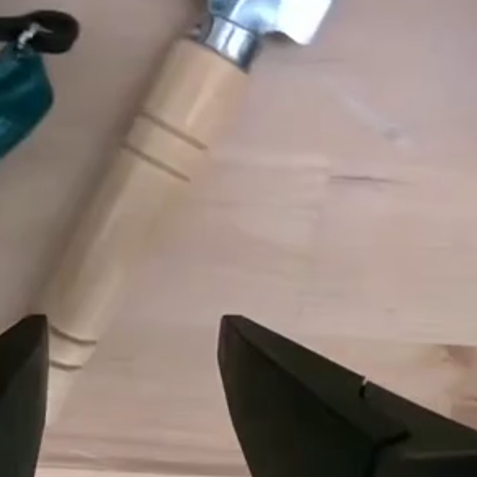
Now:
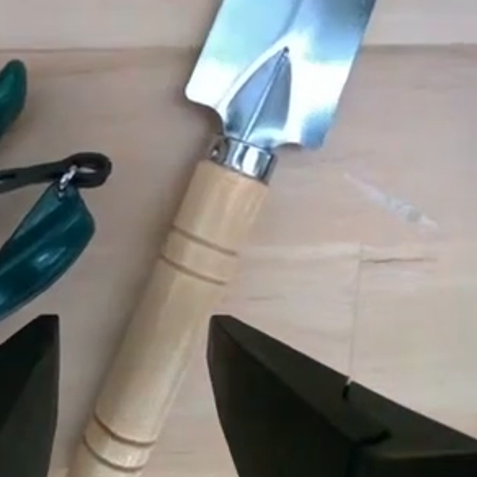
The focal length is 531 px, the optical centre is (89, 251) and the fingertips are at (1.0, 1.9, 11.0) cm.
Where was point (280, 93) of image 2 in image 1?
out of view
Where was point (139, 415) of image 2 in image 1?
[84, 313]
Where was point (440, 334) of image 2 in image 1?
[394, 261]
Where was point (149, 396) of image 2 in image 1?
[96, 294]
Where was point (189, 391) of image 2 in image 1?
[137, 291]
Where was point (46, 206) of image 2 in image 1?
[0, 67]
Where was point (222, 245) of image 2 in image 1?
[192, 136]
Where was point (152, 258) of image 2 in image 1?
[112, 145]
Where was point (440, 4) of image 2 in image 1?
out of view
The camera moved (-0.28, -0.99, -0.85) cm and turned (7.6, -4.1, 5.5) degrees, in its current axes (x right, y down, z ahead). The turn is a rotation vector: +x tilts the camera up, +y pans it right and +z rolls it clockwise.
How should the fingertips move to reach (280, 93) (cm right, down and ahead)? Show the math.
Same point in image 1: out of view, so can't triangulate
Depth: about 11.7 cm
Right of the camera = (x - centre x) * depth / focal length = (280 - 89) * 11.7 / 531 = 4.2 cm
Down from the camera = (y - centre y) * depth / focal length = (93 - 251) * 11.7 / 531 = -3.5 cm
Offset = (right, down, depth) - fingertips = (4.2, -3.5, 11.7) - (1.0, 1.9, 11.0) = (3.2, -5.4, 0.7) cm
Between the fingers? no
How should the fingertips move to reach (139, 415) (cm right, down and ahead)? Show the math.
Same point in image 1: (84, 313)
Lens distortion: small
Corrected for the turn = (84, 313) rotated by (-7.6, 4.1, -5.5) degrees = (132, 384)
Parallax in y = 384 - 415 = -31 px
Pixels from centre = 384 - 251 = 133 px
Depth = (focal length * move down - pixels from centre * move ahead) / parallax = (531 * (-0.99) - 133 * (-0.85)) / (-31) = (-525.69 - (-113.05)) / (-31) = -412.64 / (-31) = 13.3 cm
Right of the camera = (x - centre x) * depth / focal length = (139 - 89) * 13.3 / 531 = 1.3 cm
Down from the camera = (y - centre y) * depth / focal length = (415 - 251) * 13.3 / 531 = 4.1 cm
Offset = (right, down, depth) - fingertips = (1.3, 4.1, 13.3) - (1.0, 1.9, 11.0) = (0.3, 2.2, 2.3) cm
Between the fingers? no
